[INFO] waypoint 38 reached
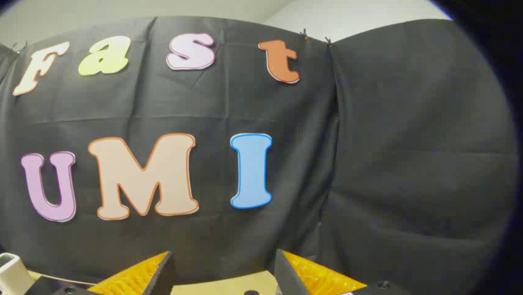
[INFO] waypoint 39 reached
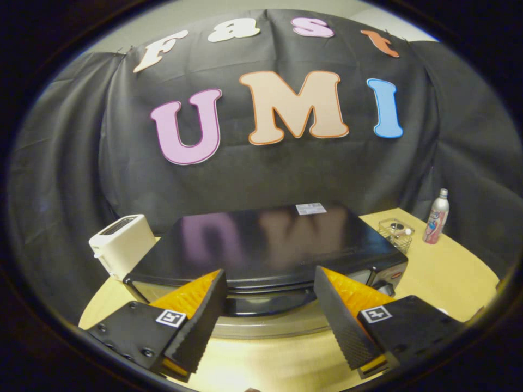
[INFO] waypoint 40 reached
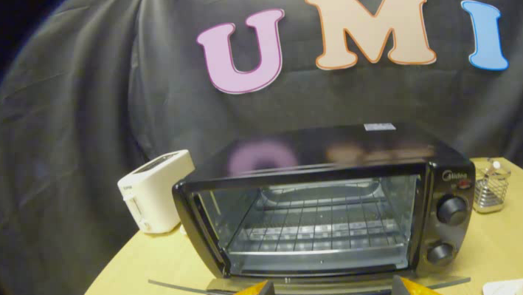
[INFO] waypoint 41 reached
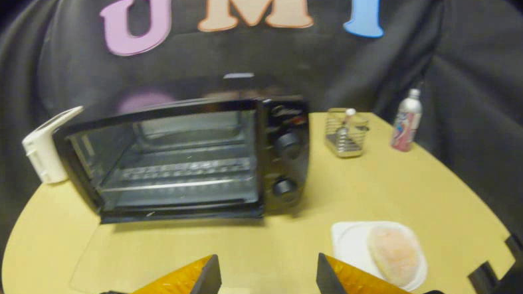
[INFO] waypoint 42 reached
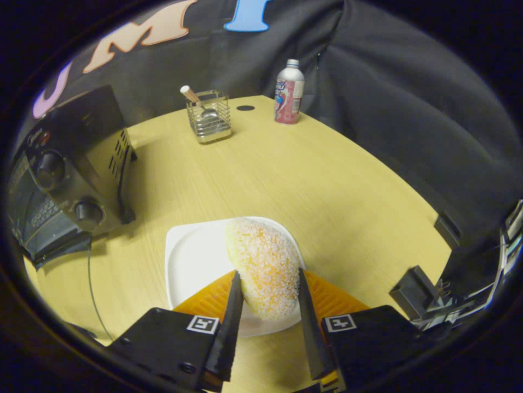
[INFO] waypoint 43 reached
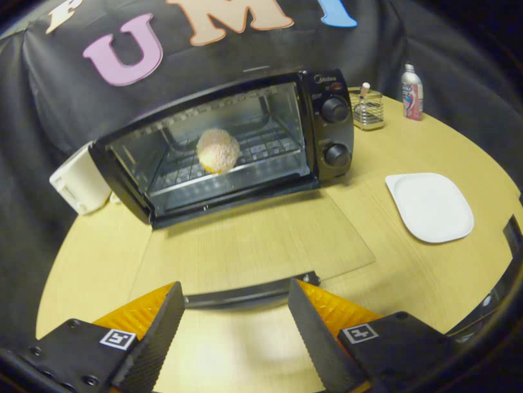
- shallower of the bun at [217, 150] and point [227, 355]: Point [227, 355].
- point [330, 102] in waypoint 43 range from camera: 8.2 inches.
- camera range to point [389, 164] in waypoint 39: 22.9 inches.
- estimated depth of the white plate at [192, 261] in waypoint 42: 6.3 inches.
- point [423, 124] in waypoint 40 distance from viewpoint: 23.6 inches.
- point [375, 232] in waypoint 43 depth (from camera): 9.2 inches.
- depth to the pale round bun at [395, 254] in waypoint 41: 8.2 inches.
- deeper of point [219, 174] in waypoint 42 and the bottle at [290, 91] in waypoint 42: The bottle at [290, 91] in waypoint 42.
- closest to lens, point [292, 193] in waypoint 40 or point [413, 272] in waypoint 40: Point [413, 272] in waypoint 40.
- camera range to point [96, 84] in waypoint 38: 20.2 inches.
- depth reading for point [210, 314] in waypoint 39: 3.3 inches.
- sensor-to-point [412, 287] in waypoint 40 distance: 3.5 inches.
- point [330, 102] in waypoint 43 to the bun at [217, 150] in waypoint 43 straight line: 5.9 inches.
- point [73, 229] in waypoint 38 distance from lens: 16.2 inches.
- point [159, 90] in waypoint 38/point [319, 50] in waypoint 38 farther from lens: Point [319, 50] in waypoint 38.
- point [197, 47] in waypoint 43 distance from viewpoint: 18.8 inches.
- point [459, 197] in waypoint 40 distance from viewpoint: 6.7 inches.
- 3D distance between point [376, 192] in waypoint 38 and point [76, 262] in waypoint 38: 47.3 inches.
